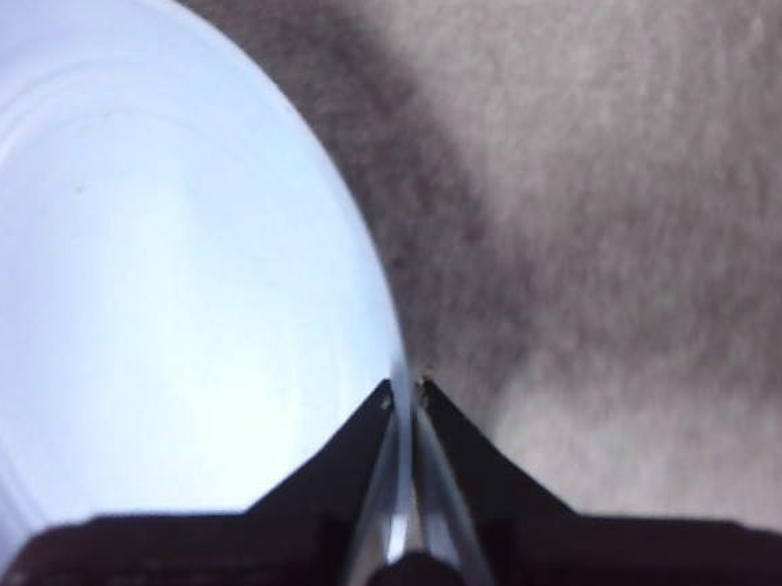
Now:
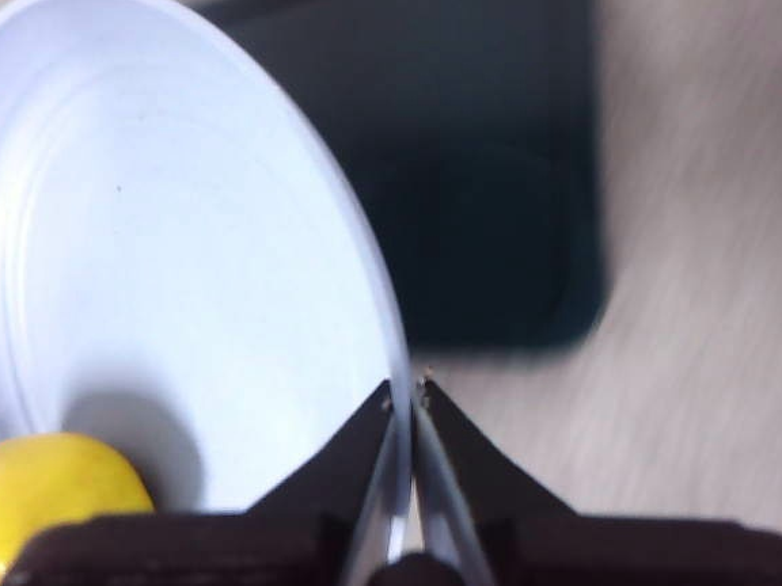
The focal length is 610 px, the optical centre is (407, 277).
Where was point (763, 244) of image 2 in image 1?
out of view
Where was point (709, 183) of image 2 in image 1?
out of view
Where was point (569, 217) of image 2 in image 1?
out of view
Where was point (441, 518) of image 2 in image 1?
on the gripper
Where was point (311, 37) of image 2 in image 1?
out of view
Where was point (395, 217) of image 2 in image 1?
out of view
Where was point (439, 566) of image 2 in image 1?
on the gripper
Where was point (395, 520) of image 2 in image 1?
moved
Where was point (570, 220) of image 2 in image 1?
out of view
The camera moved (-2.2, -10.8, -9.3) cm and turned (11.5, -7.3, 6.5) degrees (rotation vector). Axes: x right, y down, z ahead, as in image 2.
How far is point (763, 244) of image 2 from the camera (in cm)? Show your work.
Match in image 1: out of view, so can't triangulate
Estimated depth ≈ 19.2 cm
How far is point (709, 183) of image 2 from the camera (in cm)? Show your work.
Match in image 1: out of view, so can't triangulate
Estimated depth ≈ 19.8 cm
